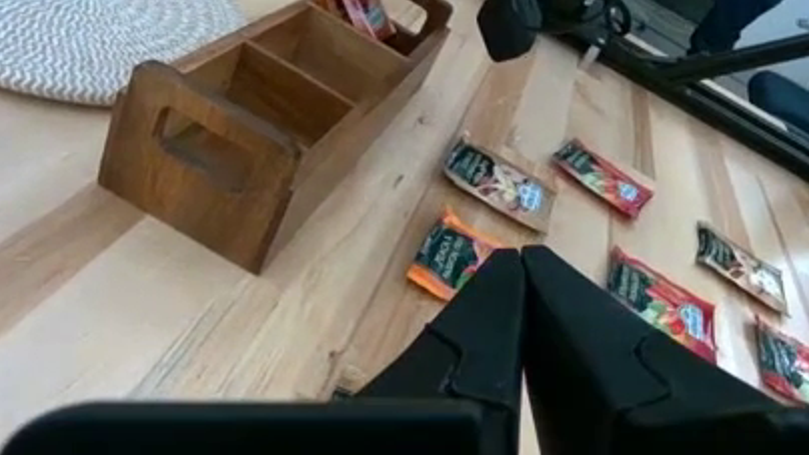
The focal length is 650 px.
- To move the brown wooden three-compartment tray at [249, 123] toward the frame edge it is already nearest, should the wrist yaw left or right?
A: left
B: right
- B
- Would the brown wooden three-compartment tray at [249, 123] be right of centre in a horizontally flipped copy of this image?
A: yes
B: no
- A
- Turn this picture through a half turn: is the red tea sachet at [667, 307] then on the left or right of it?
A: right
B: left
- B
